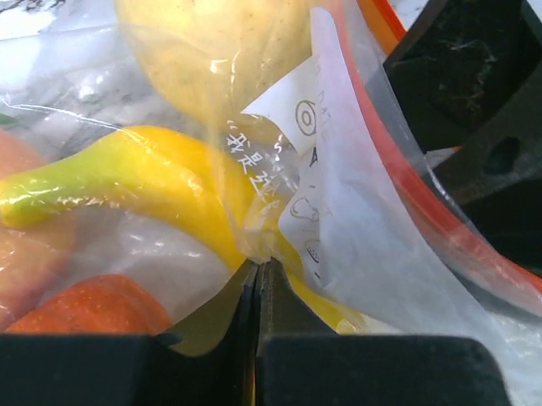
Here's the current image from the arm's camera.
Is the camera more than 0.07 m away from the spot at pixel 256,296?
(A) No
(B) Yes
B
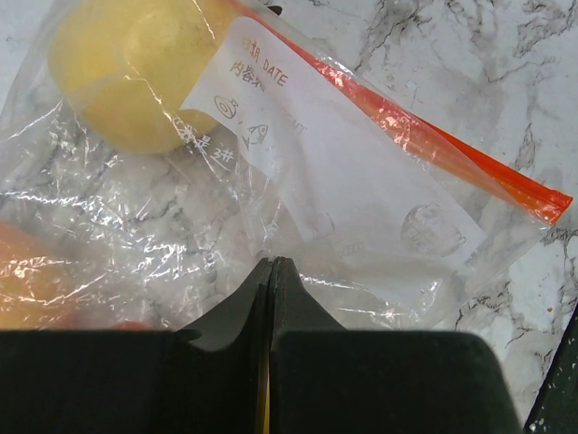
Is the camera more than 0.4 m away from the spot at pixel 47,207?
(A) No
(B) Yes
A
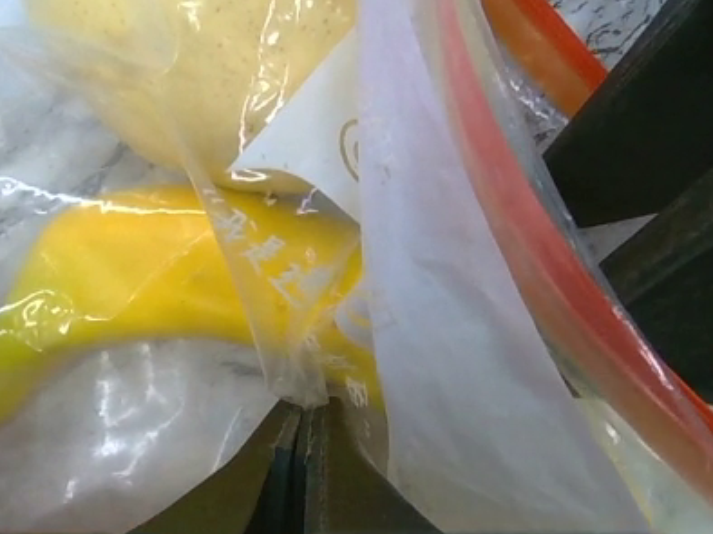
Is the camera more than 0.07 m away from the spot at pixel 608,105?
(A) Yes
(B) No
A
